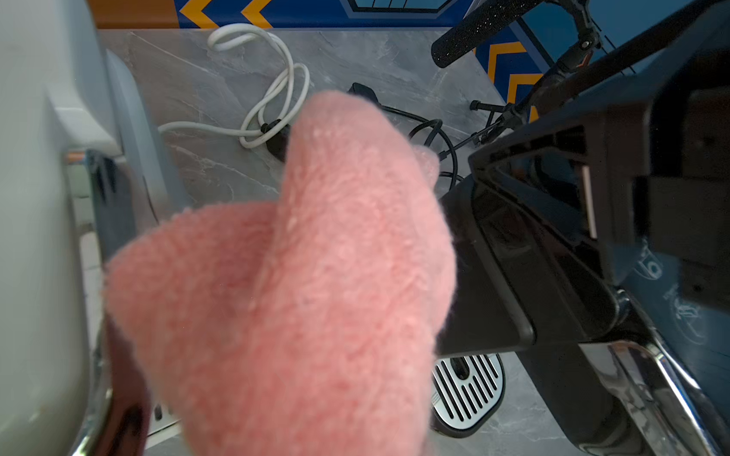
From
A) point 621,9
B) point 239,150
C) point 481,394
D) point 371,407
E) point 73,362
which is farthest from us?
point 621,9

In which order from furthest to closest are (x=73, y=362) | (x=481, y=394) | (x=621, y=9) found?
(x=621, y=9)
(x=481, y=394)
(x=73, y=362)

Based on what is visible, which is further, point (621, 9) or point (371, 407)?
point (621, 9)

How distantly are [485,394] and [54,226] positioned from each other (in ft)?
1.167

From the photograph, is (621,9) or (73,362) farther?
(621,9)

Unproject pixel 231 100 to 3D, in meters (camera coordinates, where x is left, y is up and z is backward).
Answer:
(0.176, 0.157, -0.377)

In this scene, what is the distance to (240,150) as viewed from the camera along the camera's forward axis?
0.355 metres

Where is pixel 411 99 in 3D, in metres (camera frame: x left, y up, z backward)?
(-0.079, 0.206, -0.495)

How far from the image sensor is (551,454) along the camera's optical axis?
34.5 centimetres

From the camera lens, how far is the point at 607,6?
480mm

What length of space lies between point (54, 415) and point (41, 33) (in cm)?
9.9

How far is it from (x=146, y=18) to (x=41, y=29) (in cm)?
42.2

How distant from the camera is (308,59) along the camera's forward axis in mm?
453

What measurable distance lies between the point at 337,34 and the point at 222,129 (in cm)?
29.0

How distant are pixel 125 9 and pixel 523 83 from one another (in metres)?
0.698

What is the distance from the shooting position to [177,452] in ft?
0.783

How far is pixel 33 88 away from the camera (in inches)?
3.17

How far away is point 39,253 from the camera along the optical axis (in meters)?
0.071

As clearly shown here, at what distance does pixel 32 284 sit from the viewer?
0.068 metres

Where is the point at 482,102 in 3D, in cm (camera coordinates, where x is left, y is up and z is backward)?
(-22.8, 22.8, -56.4)

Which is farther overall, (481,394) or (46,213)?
(481,394)

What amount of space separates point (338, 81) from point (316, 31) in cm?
10.6

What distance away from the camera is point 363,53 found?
50.2 centimetres
